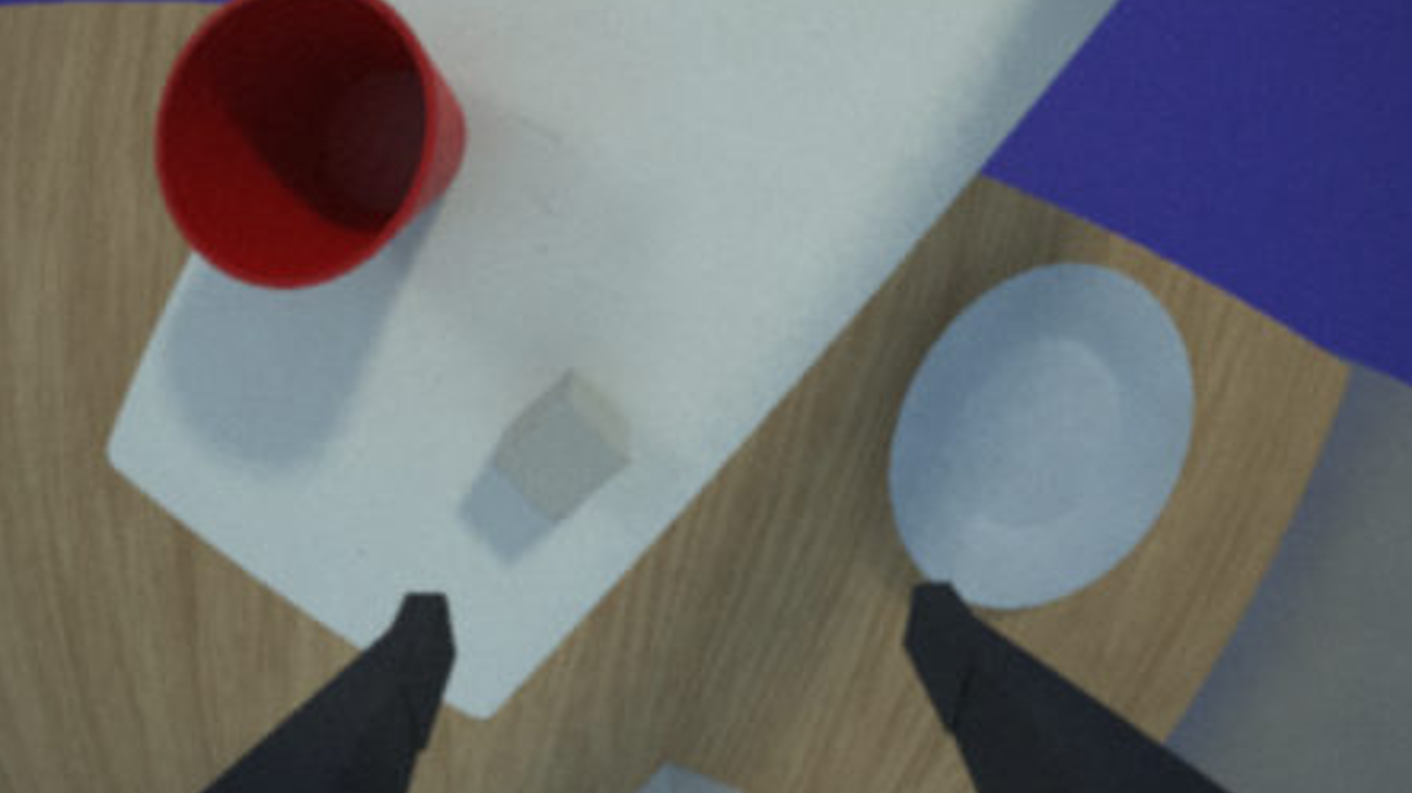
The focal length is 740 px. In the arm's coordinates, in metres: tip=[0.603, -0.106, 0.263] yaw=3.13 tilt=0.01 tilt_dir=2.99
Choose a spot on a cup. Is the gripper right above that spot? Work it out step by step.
Cup: pixel (304, 132)
Where the gripper would land: (652, 393)
Error right in the image ≈ -0.136 m
Error up in the image ≈ 0.119 m
Image right, in the arm's axes = (cos(yaw), sin(yaw)) = (cos(3.13), sin(3.13)) = (-1.000, 0.012)
Image up, in the arm's axes = (-sin(yaw), cos(yaw)) = (-0.012, -1.000)
Move = error right * image right + error up * image up = -0.136 * (-1.000, 0.012) + 0.119 * (-0.012, -1.000) = (0.135, -0.121) m
Goal = tip + move = (0.603, -0.106) + (0.135, -0.121) = (0.738, -0.227) m
Length of the move = sqrt(0.135^2 + (-0.121)^2) = 0.181 m
Lined up (within 0.02 m)? 0.181 >= 0.02, so no
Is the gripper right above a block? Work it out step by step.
Block: pixel (562, 447)
Where the gripper would land: (652, 393)
Error right in the image ≈ -0.035 m
Error up in the image ≈ -0.006 m
Image right, in the arm's axes = (cos(yaw), sin(yaw)) = (cos(3.13), sin(3.13)) = (-1.000, 0.012)
Image up, in the arm's axes = (-sin(yaw), cos(yaw)) = (-0.012, -1.000)
Move = error right * image right + error up * image up = -0.035 * (-1.000, 0.012) + (-0.006) * (-0.012, -1.000) = (0.035, 0.006) m
Goal = tip + move = (0.603, -0.106) + (0.035, 0.006) = (0.638, -0.100) m
Length of the move = sqrt(0.035^2 + 0.006^2) = 0.036 m
Lined up (within 0.02 m)? 0.036 >= 0.02, so no
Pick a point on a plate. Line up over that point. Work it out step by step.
Plate: pixel (1040, 434)
Where the gripper would land: (652, 393)
Error right in the image ≈ 0.189 m
Error up in the image ≈ -0.021 m
Image right, in the arm's axes = (cos(yaw), sin(yaw)) = (cos(3.13), sin(3.13)) = (-1.000, 0.012)
Image up, in the arm's axes = (-sin(yaw), cos(yaw)) = (-0.012, -1.000)
Move = error right * image right + error up * image up = 0.189 * (-1.000, 0.012) + (-0.021) * (-0.012, -1.000) = (-0.189, 0.023) m
Goal = tip + move = (0.603, -0.106) + (-0.189, 0.023) = (0.414, -0.083) m
Length of the move = sqrt((-0.189)^2 + 0.023^2) = 0.190 m
Lined up already (within 0.02 m)? 0.190 >= 0.02, so no
